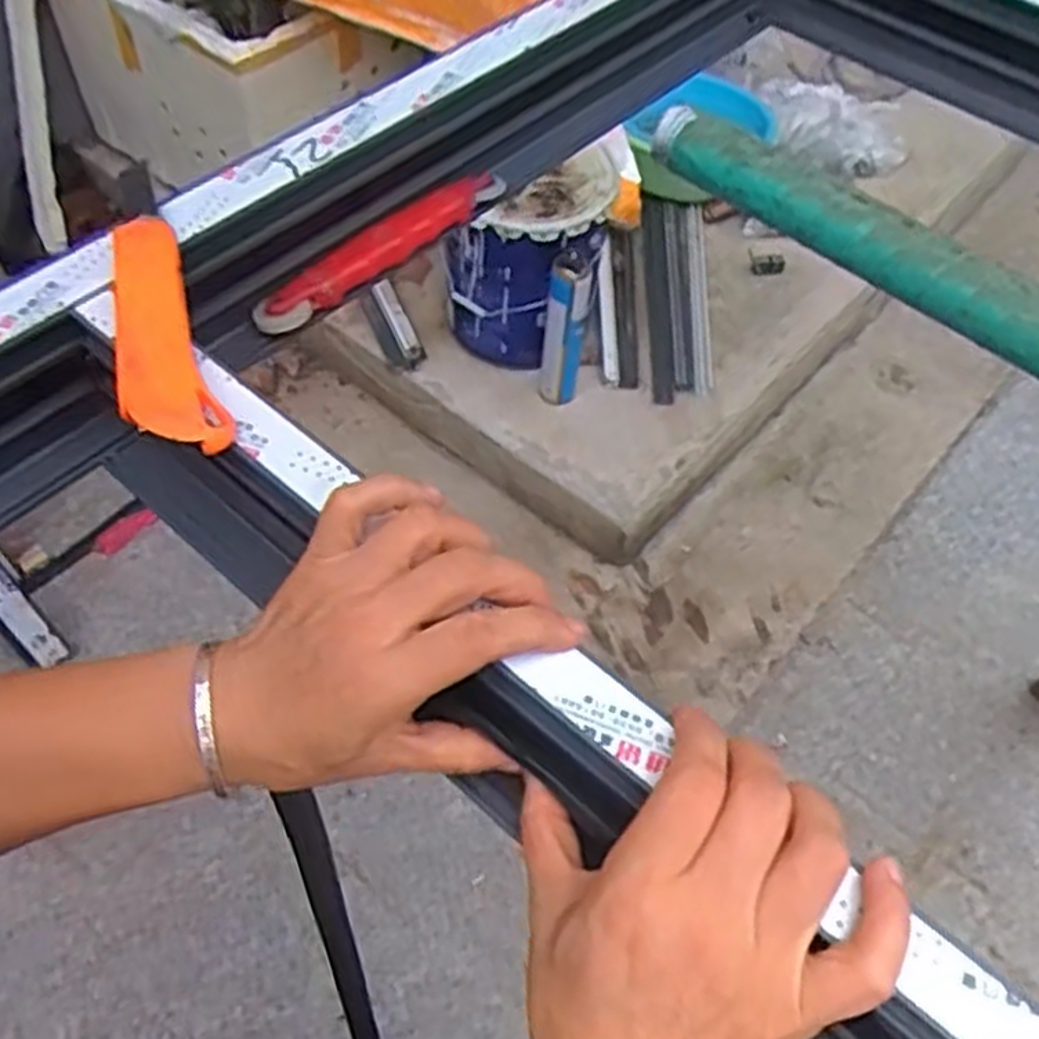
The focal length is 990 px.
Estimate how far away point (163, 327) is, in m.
0.44
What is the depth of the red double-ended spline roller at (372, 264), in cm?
60.5
